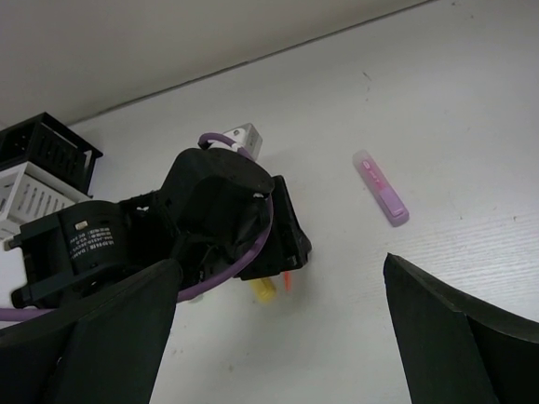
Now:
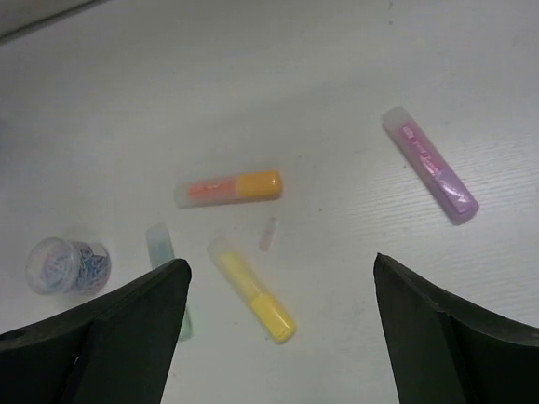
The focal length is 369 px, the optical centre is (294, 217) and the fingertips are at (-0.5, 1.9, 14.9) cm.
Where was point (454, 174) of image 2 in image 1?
[394, 191]
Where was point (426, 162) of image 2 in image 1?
[376, 184]
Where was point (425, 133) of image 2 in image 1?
[380, 167]
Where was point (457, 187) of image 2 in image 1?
[395, 200]
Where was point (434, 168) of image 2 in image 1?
[380, 187]
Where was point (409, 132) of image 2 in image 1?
[366, 165]
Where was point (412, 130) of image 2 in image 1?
[369, 163]
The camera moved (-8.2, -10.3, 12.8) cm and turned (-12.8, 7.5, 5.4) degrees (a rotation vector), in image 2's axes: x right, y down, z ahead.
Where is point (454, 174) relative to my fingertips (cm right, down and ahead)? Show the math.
In image 1: (394, 191)
Lens distortion: small
Without the rotation = (394, 191) rotated by (12.8, -7.5, -5.4) degrees = (340, 100)
Disparity in x = 340 - 454 = -114 px
Pixels from centre = 340 - 294 = 46 px
Depth = (focal length * move right - pixels from centre * move ahead) / disparity = (369 * (-8.2) - 46 * 12.8) / (-114) = (-3025.8 - 588.8) / (-114) = -3614.6 / (-114) = 31.7 cm
Right of the camera = (x - centre x) * depth / focal length = (454 - 294) * 31.7 / 369 = 13.7 cm
Down from the camera = (y - centre y) * depth / focal length = (174 - 217) * 31.7 / 369 = -3.7 cm
From the fingertips = (right, down, depth) - fingertips = (13.7, -3.7, 31.7) - (-0.5, 1.9, 14.9) = (14.2, -5.6, 16.8) cm
Between the fingers? no
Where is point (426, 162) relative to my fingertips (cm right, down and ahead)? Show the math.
In image 1: (376, 184)
Lens distortion: small
Without the rotation = (376, 184) rotated by (12.8, -7.5, -5.4) degrees = (322, 94)
Disparity in x = 322 - 426 = -104 px
Pixels from centre = 322 - 294 = 28 px
Depth = (focal length * move right - pixels from centre * move ahead) / disparity = (369 * (-8.2) - 28 * 12.8) / (-104) = (-3025.8 - 358.4) / (-104) = -3384.2 / (-104) = 32.5 cm
Right of the camera = (x - centre x) * depth / focal length = (426 - 294) * 32.5 / 369 = 11.6 cm
Down from the camera = (y - centre y) * depth / focal length = (162 - 217) * 32.5 / 369 = -4.8 cm
From the fingertips = (right, down, depth) - fingertips = (11.6, -4.8, 32.5) - (-0.5, 1.9, 14.9) = (12.1, -6.7, 17.6) cm
Between the fingers? no
